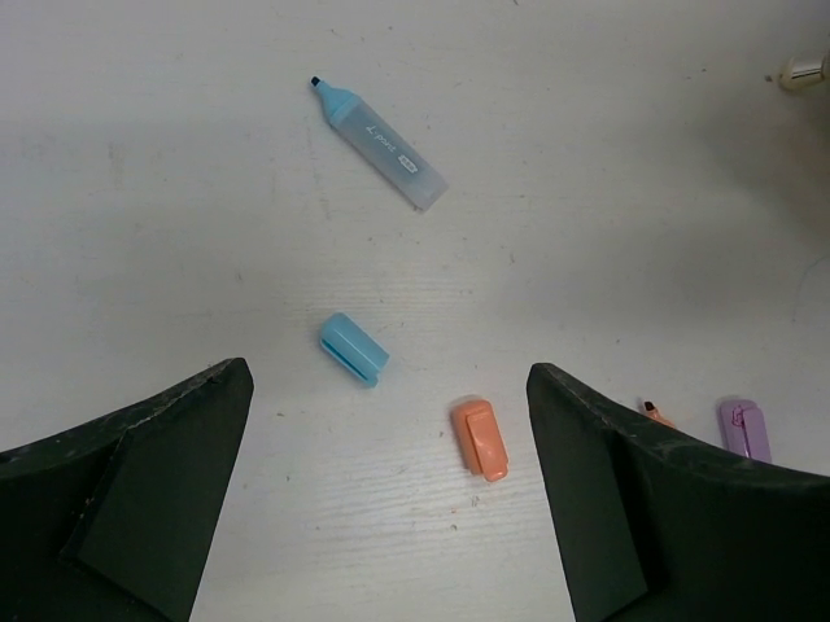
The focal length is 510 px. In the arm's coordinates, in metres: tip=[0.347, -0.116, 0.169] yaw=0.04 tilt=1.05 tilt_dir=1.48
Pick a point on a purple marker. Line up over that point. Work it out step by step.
Purple marker: at (742, 426)
Spot straight below the gripper: (339, 381)
Offset right in the picture ≈ 0.261 m
Offset up in the picture ≈ -0.027 m
Picture right, in the arm's axes = (cos(yaw), sin(yaw)) = (cos(0.04), sin(0.04)) = (0.999, 0.040)
Picture up, in the arm's axes = (-sin(yaw), cos(yaw)) = (-0.040, 0.999)
Move = offset right × picture right + offset up × picture up = 0.261 × (0.999, 0.040) + (-0.027) × (-0.040, 0.999) = (0.262, -0.017) m
Goal = tip + move = (0.347, -0.116) + (0.262, -0.017) = (0.609, -0.133) m
Distance to move = √(0.262² + (-0.017)²) = 0.263 m
Already lined up (within 0.02 m)? 0.263 ≥ 0.02, so no
